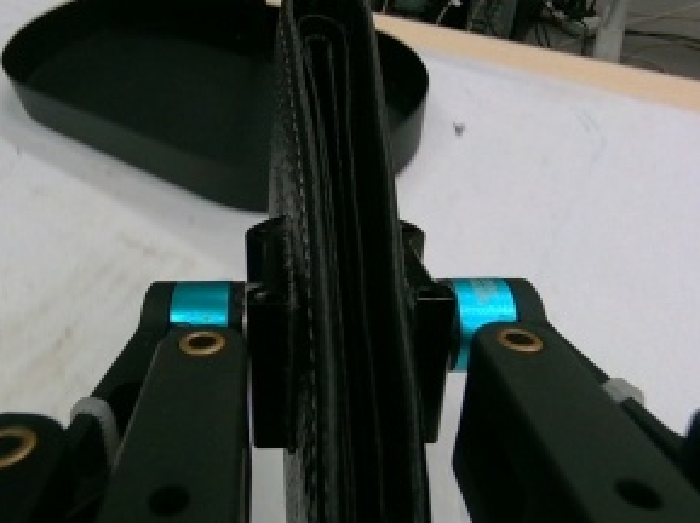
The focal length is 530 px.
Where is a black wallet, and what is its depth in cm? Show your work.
Position in the image: (337, 219)
Opposite edges: (286, 294), (407, 287)
Span in the image = √((407 - 286)² + (294 - 287)²) = 121 px
Actual span ≈ 2.1 cm
Distance from the camera = focal length · actual span / span in the image = 530 · 2.1 / 121 = 9.2 cm
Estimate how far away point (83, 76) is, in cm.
37.6
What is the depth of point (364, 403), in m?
0.080
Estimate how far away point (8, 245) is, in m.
0.271
